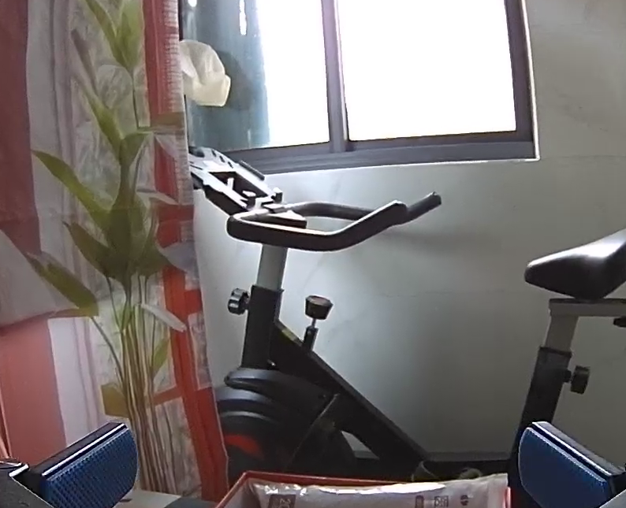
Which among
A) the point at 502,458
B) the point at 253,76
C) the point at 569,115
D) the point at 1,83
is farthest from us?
the point at 253,76

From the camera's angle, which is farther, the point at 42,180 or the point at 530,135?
the point at 530,135

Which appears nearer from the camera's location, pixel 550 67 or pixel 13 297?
pixel 13 297

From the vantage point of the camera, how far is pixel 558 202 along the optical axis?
1225 millimetres

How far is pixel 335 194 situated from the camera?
1419 millimetres

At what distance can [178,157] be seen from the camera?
1.03 m

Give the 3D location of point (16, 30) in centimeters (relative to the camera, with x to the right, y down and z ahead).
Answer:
(-39.2, -30.1, 67.0)

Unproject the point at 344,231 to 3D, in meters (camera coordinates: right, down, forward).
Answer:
(0.047, -0.035, 0.895)

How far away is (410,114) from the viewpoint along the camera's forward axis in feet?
4.87

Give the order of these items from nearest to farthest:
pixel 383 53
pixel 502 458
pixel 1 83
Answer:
pixel 1 83 → pixel 502 458 → pixel 383 53

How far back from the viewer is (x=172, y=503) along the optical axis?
2.678 feet

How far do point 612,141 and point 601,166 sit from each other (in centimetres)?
6.3

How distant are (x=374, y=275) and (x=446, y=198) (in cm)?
25.3

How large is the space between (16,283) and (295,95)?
1.09 meters

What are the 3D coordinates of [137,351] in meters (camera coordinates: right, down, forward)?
(-0.285, 0.156, 0.915)

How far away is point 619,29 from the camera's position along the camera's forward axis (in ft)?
3.68

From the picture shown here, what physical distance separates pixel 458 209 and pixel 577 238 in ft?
0.92

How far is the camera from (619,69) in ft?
3.73

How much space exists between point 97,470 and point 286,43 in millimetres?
1612

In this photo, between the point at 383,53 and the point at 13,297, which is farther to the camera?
the point at 383,53

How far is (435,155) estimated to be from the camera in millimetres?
1432

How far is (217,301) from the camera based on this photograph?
4.917 feet

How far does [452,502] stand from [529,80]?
104.5 cm
